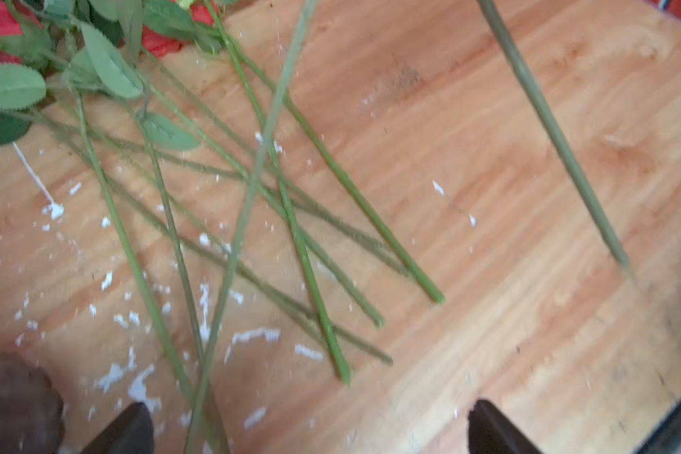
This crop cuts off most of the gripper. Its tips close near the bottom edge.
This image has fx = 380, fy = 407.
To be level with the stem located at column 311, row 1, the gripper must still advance 376 millimeters.
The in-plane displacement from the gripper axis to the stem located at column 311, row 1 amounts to 10 millimeters to the right and 87 millimeters up.
